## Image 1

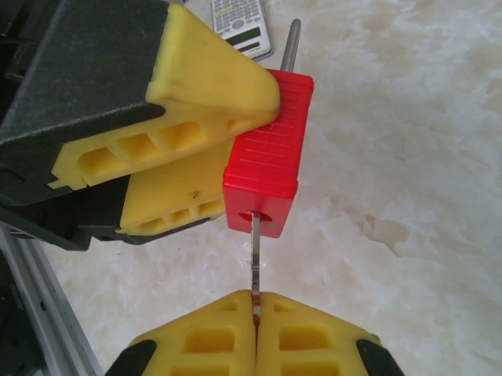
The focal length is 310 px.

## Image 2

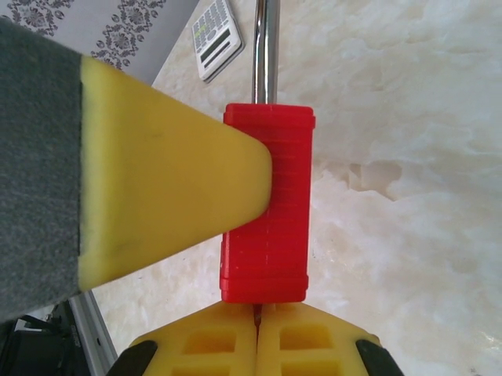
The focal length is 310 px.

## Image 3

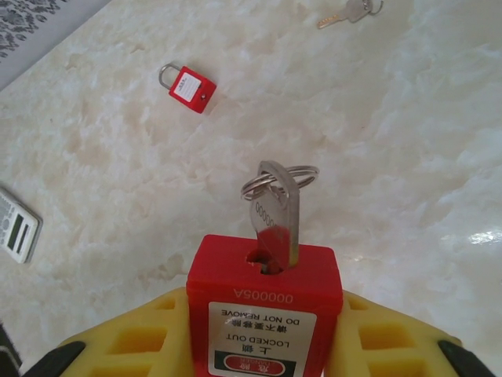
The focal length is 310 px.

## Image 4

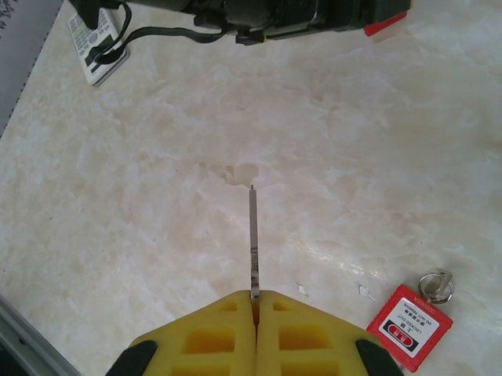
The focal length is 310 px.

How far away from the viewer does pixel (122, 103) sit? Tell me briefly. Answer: Depth: 43.7 cm.
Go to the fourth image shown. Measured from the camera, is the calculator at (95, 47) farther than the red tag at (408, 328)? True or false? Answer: True.
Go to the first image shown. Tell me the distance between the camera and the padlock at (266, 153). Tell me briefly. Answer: 8.9 cm from the camera.
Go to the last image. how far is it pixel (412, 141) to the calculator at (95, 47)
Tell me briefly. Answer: Roughly 46.6 cm.
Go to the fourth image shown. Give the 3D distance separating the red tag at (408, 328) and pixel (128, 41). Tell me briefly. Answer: approx 49.0 cm
